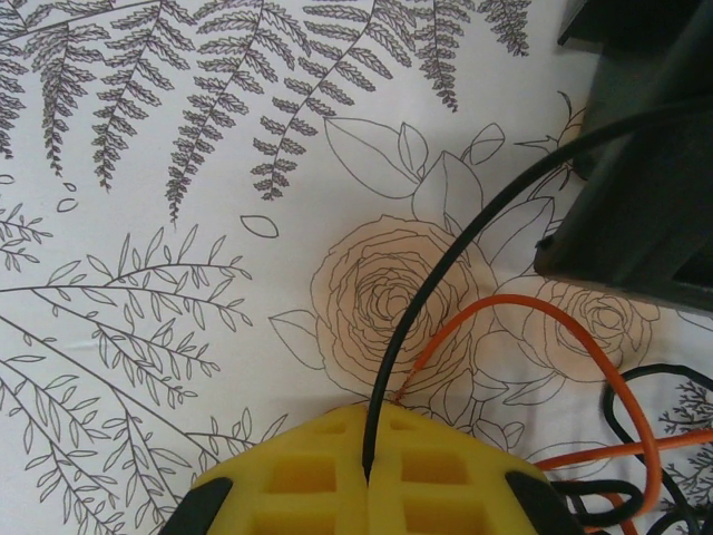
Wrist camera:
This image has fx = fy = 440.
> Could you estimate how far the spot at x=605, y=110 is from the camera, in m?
Approximately 0.084 m
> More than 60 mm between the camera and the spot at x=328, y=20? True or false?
True
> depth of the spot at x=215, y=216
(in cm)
Approximately 9.8 cm
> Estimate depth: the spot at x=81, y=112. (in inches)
Approximately 4.0 in
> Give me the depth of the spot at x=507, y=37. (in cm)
Approximately 9.5 cm
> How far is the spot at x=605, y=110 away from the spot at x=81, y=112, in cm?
Approximately 11.5 cm
